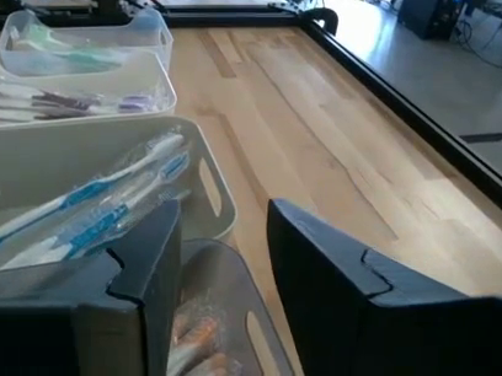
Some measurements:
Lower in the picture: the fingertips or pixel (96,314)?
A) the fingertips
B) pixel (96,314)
B
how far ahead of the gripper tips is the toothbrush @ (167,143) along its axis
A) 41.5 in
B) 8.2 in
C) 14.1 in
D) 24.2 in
B
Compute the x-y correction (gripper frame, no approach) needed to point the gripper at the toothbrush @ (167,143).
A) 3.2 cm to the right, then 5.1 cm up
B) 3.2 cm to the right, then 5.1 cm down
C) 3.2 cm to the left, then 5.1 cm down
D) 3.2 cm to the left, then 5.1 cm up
C
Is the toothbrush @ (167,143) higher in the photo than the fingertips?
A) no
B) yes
B
